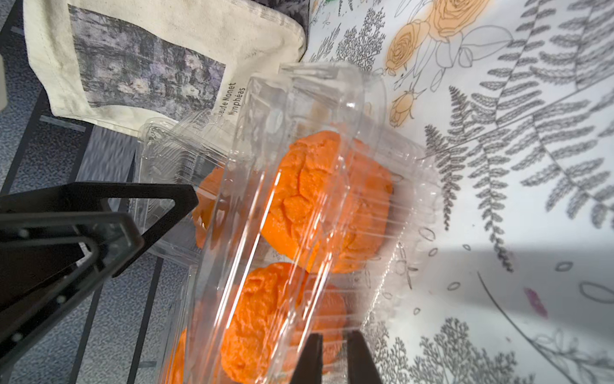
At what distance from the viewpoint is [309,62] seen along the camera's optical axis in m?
0.318

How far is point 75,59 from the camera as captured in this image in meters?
0.380

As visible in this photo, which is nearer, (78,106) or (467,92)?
(467,92)

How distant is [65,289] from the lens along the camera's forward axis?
11.7 cm

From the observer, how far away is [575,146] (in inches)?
3.18

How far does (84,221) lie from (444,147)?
14.9cm

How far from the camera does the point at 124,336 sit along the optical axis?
1.993 feet

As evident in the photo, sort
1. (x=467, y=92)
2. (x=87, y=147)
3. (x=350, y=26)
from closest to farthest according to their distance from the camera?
(x=467, y=92) → (x=350, y=26) → (x=87, y=147)

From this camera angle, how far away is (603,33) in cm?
7.9

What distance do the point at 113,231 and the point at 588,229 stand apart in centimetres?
16.0

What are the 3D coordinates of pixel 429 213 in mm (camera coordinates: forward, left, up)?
(127, -56, -9)

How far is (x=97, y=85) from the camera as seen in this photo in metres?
0.418

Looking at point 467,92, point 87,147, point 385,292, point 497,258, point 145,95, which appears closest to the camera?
point 497,258

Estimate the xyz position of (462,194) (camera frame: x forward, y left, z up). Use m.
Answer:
(0.113, -0.064, -0.001)

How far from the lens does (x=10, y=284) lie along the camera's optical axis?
0.131 meters

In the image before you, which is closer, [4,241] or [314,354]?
[314,354]

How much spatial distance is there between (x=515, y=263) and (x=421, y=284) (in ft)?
0.133

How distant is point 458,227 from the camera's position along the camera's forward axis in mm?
112

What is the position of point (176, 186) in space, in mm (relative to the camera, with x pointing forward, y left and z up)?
(214, 92, 4)

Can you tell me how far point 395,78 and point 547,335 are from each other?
0.451ft

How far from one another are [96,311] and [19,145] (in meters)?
0.321

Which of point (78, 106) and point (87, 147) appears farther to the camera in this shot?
point (87, 147)

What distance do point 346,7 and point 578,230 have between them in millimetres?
249
